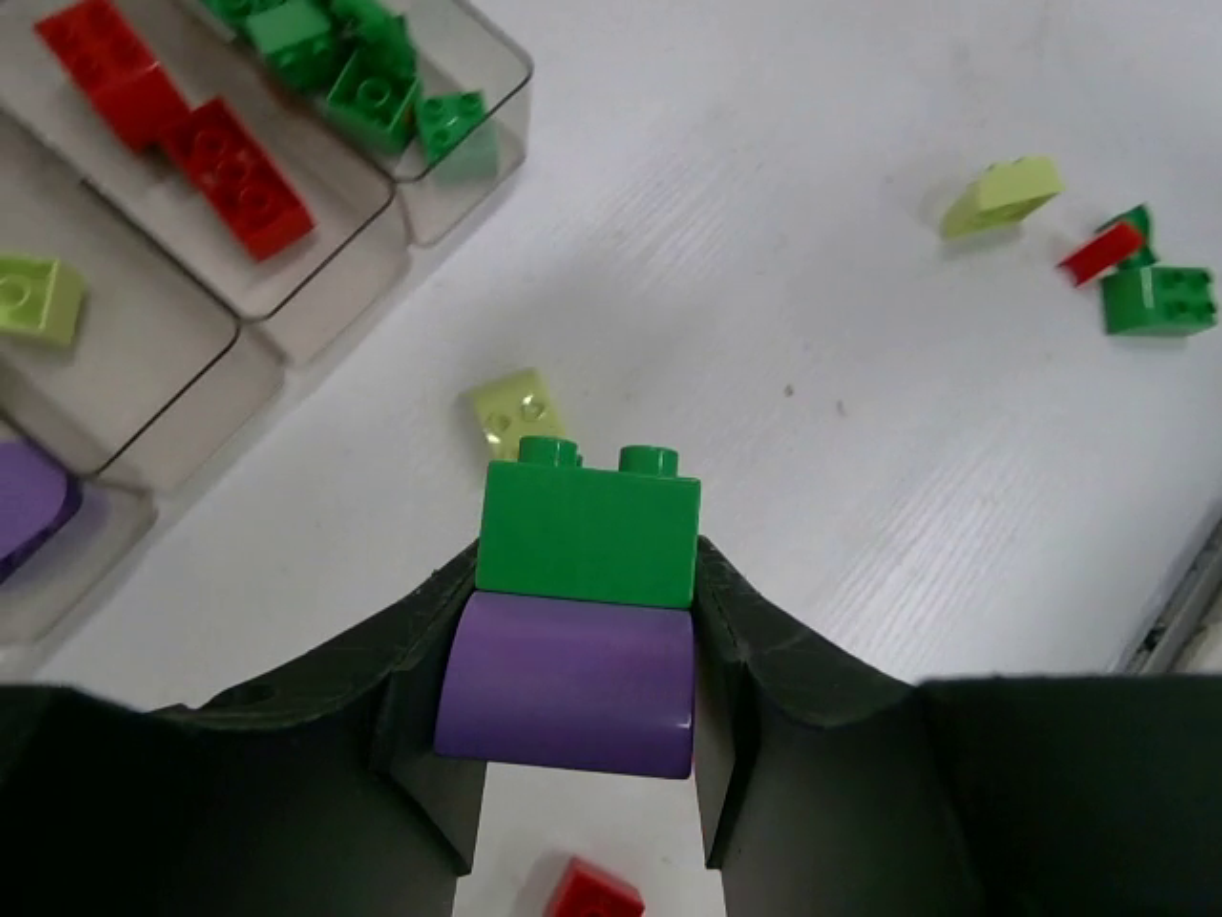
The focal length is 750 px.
- Length of the purple lego at (558, 682) (longest side)?
- 3.1 centimetres
- Would a 4 centimetres slot accommodate the purple lego at (558, 682) widthwise? Write 1 for yes and 0 for no.
- 1
- In terms of distance to the camera, which is greater: the red lego at (104, 56) or the yellow-green lego at (1020, 186)?
- the yellow-green lego
